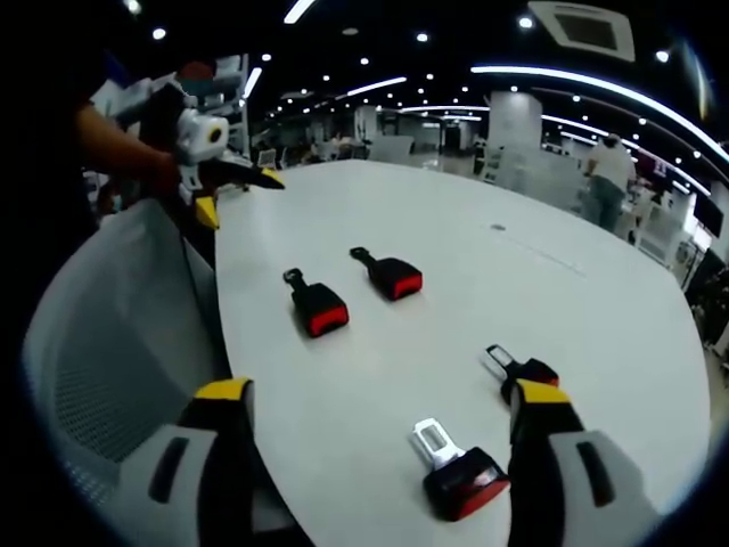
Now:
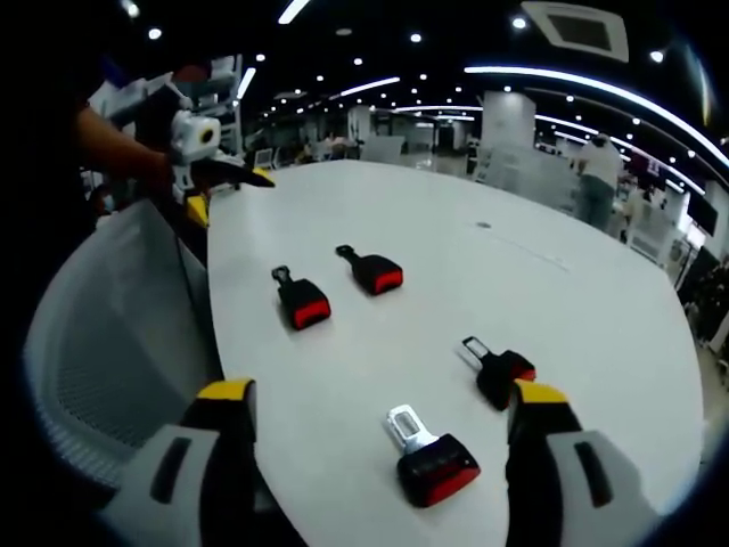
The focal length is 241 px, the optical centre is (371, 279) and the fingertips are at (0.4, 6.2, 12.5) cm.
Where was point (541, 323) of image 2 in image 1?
[559, 328]
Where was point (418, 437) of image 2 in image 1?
[446, 451]
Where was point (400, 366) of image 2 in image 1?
[423, 376]
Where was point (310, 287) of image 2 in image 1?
[326, 292]
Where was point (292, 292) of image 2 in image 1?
[306, 297]
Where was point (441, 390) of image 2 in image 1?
[466, 401]
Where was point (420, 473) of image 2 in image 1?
[449, 488]
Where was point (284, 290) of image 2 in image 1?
[298, 294]
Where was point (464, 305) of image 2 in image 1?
[482, 310]
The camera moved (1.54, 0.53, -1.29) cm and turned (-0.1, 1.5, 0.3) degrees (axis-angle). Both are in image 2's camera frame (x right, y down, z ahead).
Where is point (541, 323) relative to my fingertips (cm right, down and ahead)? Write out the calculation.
Same point in image 1: (559, 328)
Lens distortion: too large to triangulate
Depth: about 26.2 cm
Right of the camera: about 22.9 cm
Down from the camera: about 6.0 cm
Offset = (right, down, depth) - fingertips = (22.9, 6.0, 26.2) - (0.4, 6.2, 12.5) = (22.5, -0.2, 13.7) cm
Would closing now pinch that exact spot? no
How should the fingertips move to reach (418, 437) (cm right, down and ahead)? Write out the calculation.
Same point in image 1: (446, 451)
Lens distortion: too large to triangulate
Depth: about 15.2 cm
Right of the camera: about 3.6 cm
Down from the camera: about 12.0 cm
Offset = (right, down, depth) - fingertips = (3.6, 12.0, 15.2) - (0.4, 6.2, 12.5) = (3.2, 5.8, 2.7) cm
Would closing now pinch that exact spot? no
